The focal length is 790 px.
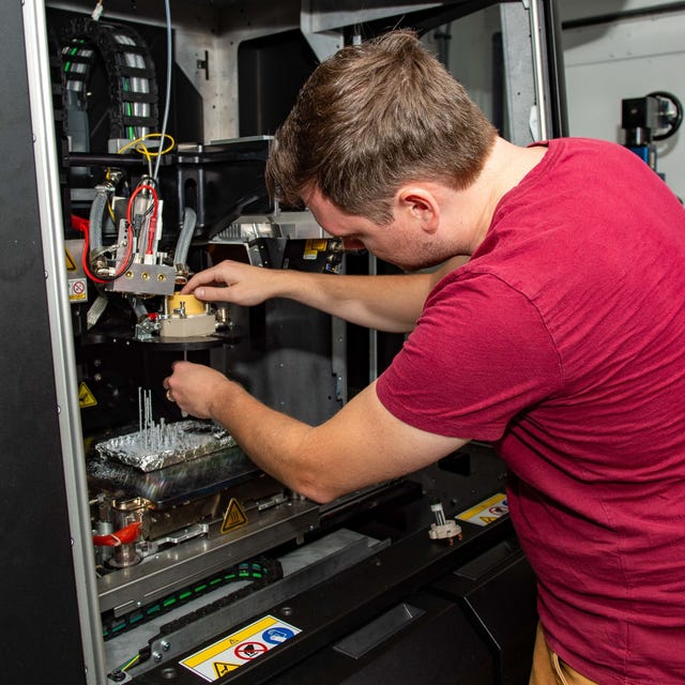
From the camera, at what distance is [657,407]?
3.68ft

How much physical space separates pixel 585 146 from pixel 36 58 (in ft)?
2.61

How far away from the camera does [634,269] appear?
1.07 meters

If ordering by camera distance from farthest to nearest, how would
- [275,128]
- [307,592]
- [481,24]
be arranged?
1. [481,24]
2. [275,128]
3. [307,592]

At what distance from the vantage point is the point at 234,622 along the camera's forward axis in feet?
5.34

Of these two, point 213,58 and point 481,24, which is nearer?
point 213,58

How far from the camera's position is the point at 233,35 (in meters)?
2.33

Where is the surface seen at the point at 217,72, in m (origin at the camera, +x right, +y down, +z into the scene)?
(-0.37, -0.80, 2.35)

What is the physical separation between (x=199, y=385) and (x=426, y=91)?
2.31 feet

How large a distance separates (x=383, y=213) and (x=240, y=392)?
46 centimetres

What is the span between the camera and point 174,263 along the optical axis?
1.72 m

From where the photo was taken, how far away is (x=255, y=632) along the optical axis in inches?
57.2

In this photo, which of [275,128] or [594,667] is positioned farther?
[275,128]

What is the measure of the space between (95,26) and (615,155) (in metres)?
1.33

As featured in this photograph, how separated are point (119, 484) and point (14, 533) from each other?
52 cm

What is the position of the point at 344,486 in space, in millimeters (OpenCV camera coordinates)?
(3, 228, 1253)

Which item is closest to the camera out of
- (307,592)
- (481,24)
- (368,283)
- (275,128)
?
(307,592)

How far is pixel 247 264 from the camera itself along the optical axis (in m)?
1.91

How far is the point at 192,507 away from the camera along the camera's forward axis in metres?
1.65

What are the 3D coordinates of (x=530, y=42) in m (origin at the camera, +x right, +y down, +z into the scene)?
(0.48, -0.76, 2.00)

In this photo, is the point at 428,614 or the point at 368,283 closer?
the point at 428,614

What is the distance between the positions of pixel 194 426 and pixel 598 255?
3.82 feet

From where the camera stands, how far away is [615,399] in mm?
1099
